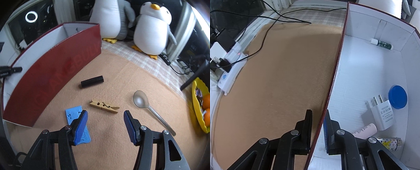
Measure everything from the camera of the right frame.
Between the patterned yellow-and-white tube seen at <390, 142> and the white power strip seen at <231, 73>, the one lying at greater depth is the white power strip.
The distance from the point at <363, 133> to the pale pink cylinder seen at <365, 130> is 0.006m.
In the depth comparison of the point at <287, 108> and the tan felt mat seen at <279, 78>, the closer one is the point at <287, 108>.
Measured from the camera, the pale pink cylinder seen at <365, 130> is 0.141m away.
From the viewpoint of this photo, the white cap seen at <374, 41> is 0.229m away.
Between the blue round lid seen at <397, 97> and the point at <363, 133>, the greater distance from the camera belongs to the blue round lid seen at <397, 97>.
